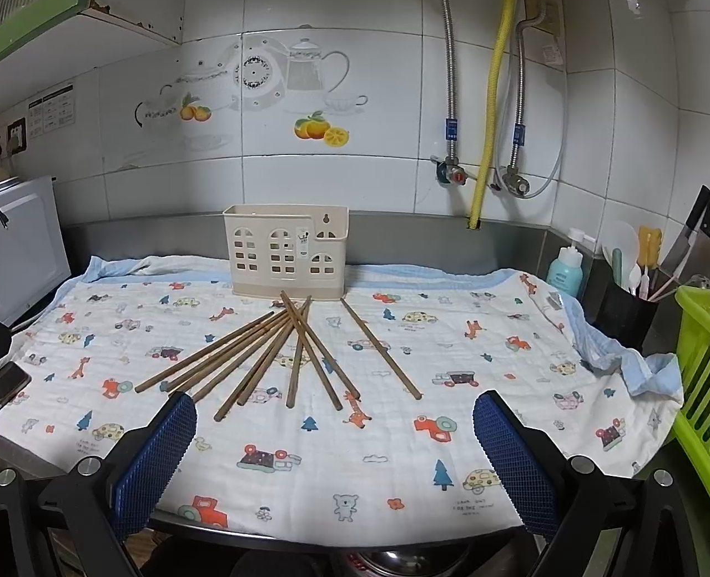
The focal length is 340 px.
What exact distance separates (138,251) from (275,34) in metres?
0.523

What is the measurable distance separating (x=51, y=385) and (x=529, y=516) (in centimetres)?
51.3

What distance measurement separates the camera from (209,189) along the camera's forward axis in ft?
2.008

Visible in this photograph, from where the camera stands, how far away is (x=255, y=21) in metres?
0.471

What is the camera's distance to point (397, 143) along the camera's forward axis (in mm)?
598

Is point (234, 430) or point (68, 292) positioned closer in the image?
point (234, 430)

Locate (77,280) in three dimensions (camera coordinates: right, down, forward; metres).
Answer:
(-0.601, -0.023, 0.566)

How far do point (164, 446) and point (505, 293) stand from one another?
62.9 cm

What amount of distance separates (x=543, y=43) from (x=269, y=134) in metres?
0.594

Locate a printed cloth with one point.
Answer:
(388,421)

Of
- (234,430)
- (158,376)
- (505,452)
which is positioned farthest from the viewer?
(158,376)

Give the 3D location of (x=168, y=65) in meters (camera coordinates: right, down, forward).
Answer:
(-0.352, -0.441, 0.486)

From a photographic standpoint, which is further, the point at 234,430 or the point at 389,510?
the point at 234,430

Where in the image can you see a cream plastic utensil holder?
(286, 257)

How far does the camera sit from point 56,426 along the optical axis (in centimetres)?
25.3

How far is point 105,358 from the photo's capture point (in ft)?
1.230

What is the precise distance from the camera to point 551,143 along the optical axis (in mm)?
590

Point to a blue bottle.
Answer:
[566,268]

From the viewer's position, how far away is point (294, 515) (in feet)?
0.753

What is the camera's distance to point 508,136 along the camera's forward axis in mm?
586
